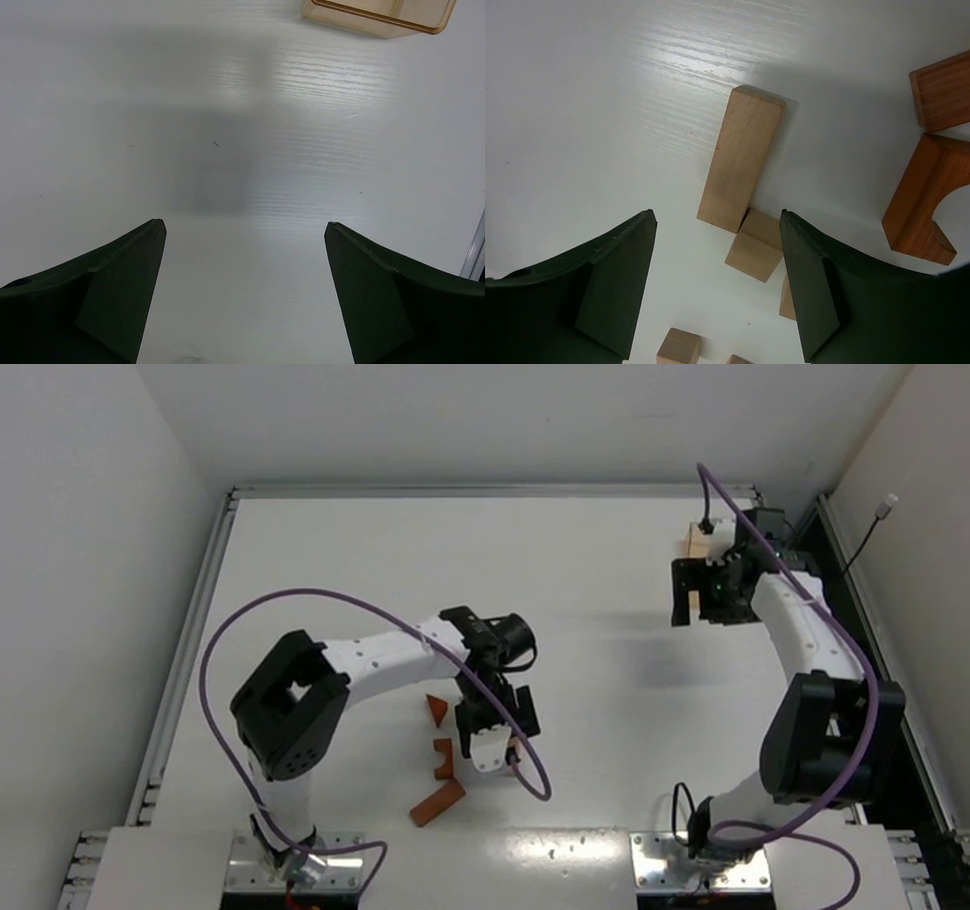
| lateral correction for the small tan cube seen at [755, 243] | right |
| lateral correction for the tan bar seen at [741, 160] | right |
| the tan bar seen at [741, 160] axial distance ahead of gripper | 0.040 m |
